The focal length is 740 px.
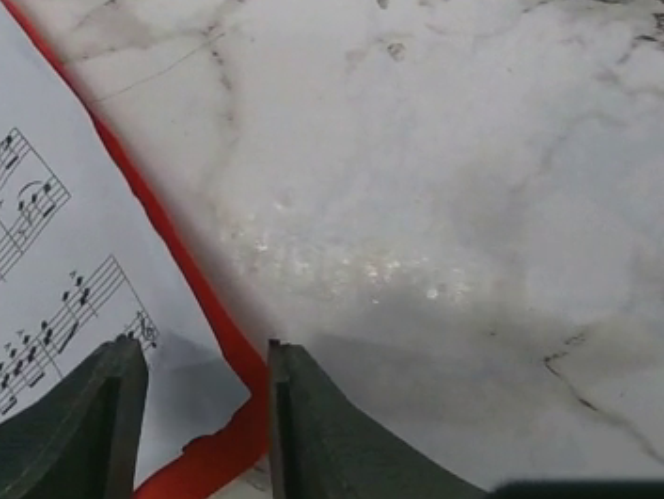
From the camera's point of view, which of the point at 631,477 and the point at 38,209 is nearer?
the point at 631,477

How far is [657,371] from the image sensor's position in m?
0.145

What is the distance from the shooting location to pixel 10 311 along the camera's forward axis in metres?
0.174

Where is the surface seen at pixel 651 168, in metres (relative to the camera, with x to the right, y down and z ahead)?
(0.059, -0.015, 0.146)

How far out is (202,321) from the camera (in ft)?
0.525

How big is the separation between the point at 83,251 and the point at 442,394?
0.285 feet

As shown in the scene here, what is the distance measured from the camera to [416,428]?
15.5cm

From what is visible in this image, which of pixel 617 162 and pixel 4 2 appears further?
pixel 4 2

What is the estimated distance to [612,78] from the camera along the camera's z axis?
147 millimetres

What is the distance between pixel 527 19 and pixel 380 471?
102 millimetres

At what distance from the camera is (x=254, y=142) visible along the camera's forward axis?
0.536 ft

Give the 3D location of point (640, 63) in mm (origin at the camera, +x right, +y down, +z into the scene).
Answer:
(57, -35, 146)

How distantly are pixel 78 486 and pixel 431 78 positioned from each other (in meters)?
0.104

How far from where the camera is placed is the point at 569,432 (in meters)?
0.149

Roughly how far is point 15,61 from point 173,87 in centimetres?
4.1

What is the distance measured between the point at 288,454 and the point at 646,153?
0.087 m

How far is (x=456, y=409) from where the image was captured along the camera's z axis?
153 millimetres

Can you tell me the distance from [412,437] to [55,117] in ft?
0.357

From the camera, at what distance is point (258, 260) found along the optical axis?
0.163m

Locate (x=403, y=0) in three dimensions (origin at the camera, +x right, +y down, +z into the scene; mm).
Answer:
(14, -51, 156)
